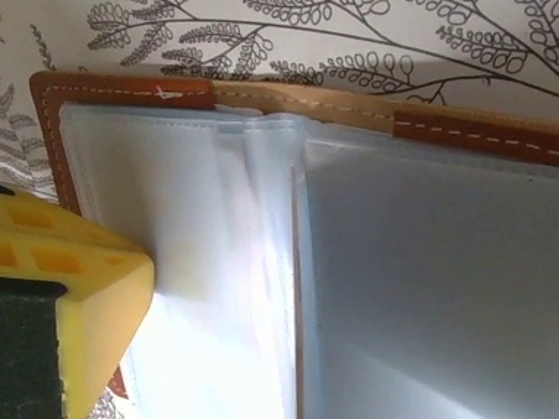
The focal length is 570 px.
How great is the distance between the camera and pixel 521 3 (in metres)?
0.086

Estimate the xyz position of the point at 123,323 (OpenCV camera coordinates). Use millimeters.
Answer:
(-35, 26, 129)

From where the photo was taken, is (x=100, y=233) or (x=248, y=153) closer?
(x=248, y=153)

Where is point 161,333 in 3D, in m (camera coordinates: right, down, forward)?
(-0.032, 0.034, 0.155)

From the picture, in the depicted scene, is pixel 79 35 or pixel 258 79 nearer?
pixel 258 79

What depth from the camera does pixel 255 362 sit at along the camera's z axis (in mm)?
137

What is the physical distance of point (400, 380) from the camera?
0.385 feet

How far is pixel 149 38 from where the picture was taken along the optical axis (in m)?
0.127

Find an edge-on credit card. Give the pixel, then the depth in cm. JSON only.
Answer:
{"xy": [297, 321], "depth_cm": 11.8}

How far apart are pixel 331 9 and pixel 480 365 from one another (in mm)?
72

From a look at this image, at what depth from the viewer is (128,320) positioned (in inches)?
5.19

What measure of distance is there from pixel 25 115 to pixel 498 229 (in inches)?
5.07

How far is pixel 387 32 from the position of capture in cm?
9.9

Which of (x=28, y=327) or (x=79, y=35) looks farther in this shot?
(x=79, y=35)

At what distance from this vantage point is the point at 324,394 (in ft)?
0.426

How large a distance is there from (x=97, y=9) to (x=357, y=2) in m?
0.064

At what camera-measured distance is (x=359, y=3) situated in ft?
0.327

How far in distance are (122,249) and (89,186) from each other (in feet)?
0.078
